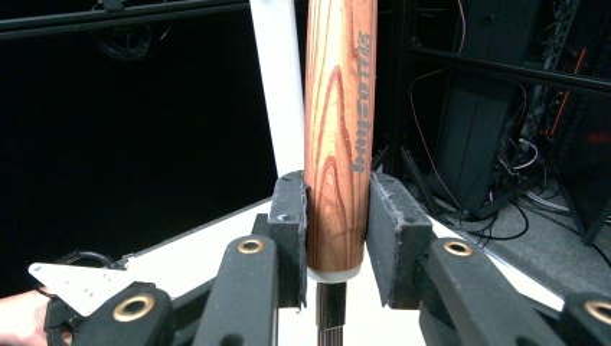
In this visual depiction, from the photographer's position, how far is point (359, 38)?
0.282 feet

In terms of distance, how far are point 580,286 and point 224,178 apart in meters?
1.43

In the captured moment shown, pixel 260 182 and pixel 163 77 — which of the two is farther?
pixel 260 182

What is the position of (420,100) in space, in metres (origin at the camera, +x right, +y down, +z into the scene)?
(0.527, -0.334, 1.435)

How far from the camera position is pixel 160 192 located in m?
1.12

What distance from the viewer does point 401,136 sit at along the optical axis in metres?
1.53

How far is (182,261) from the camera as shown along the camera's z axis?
53.0 cm

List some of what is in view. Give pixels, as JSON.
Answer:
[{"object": "wire balloon whisk", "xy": [339, 144]}]

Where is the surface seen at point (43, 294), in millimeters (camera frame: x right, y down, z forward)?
(-269, 126, 320)

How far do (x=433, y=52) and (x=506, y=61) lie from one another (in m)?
0.25

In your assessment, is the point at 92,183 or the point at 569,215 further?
the point at 569,215

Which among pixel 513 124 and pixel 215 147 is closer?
pixel 215 147

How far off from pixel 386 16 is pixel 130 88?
1.02 metres

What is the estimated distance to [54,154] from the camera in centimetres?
90.9

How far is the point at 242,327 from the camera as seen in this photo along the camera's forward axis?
0.05 metres

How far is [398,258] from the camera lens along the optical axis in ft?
0.24

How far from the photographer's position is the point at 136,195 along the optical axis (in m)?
1.08

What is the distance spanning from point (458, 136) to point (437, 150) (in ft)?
0.45
